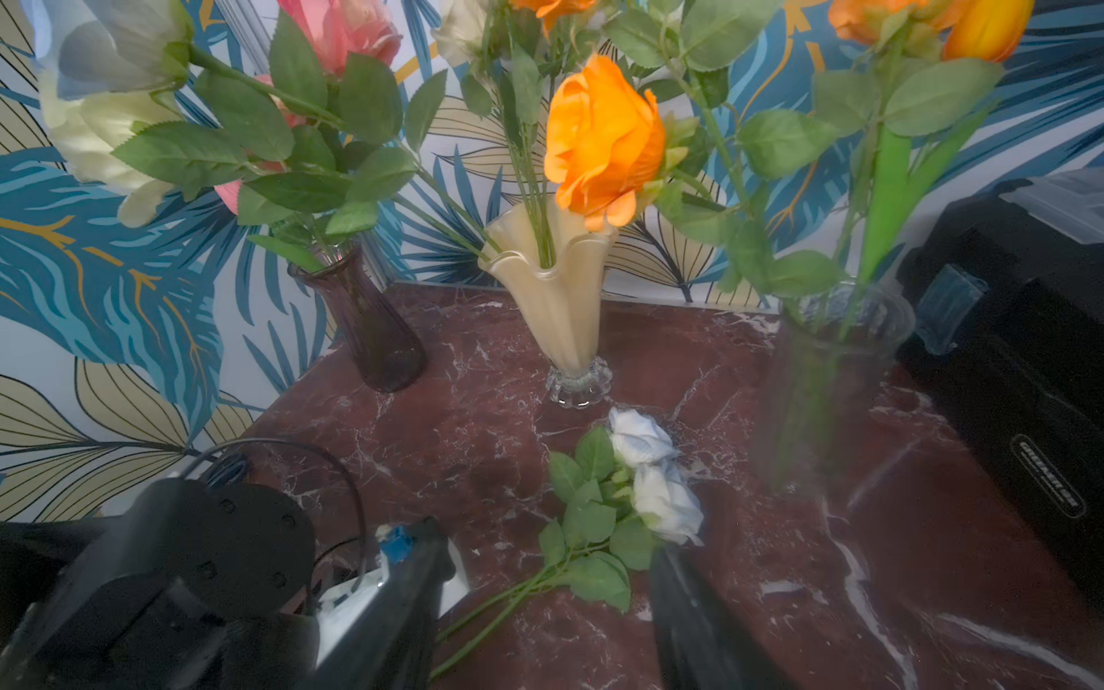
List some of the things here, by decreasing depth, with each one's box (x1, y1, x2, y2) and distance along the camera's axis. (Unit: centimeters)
- dark purple glass vase: [288, 244, 427, 393], 59.2 cm
- cream ruffled vase: [479, 197, 617, 408], 39.9 cm
- white rose: [609, 409, 678, 467], 39.9 cm
- white rose: [632, 462, 704, 545], 35.3 cm
- clear glass vase: [749, 282, 915, 497], 26.3 cm
- white power strip: [316, 540, 470, 667], 24.3 cm
- white rose: [40, 71, 182, 227], 21.8 cm
- orange flower: [545, 55, 666, 231], 16.9 cm

